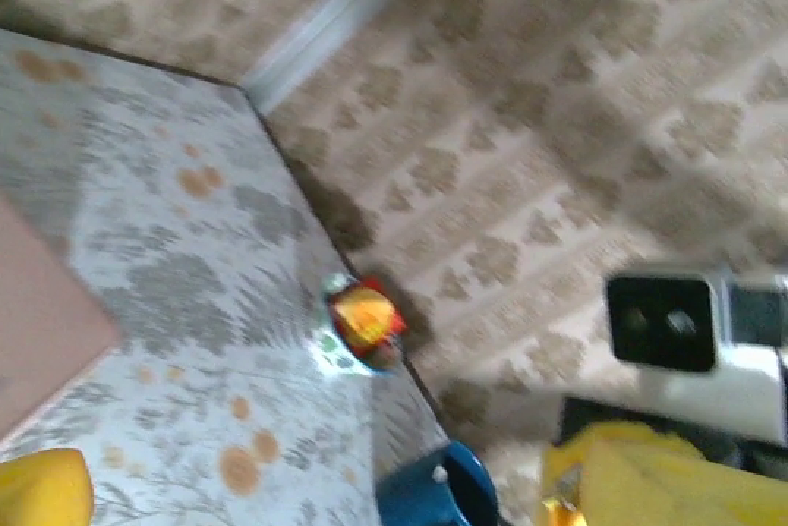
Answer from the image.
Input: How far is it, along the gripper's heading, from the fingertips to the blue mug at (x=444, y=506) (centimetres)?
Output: 28.3 centimetres ahead.
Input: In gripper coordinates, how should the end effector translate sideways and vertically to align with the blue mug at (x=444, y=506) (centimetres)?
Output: Shift 10.1 centimetres to the right and 33.2 centimetres down.
